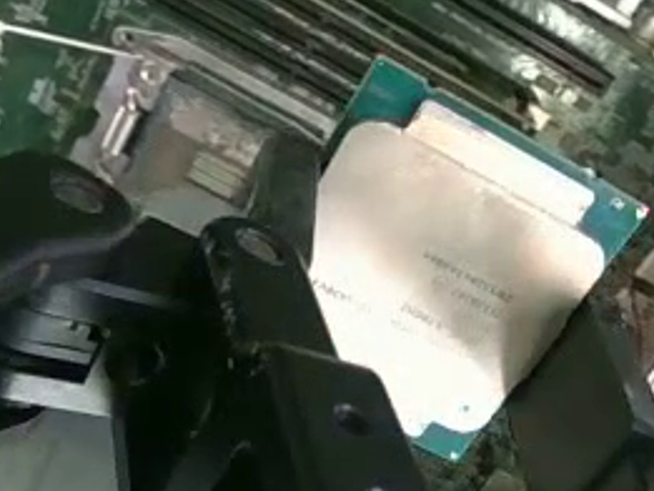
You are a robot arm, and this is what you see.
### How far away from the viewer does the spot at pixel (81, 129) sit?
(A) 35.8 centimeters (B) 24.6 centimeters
A

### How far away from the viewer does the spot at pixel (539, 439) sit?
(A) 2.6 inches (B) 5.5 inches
B

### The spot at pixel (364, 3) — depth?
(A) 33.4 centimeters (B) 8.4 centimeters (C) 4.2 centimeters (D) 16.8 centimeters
A

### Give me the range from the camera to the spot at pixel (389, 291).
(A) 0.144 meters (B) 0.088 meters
A

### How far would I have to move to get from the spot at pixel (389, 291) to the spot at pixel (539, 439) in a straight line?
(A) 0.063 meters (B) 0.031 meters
B

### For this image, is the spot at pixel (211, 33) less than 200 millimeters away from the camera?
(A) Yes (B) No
B

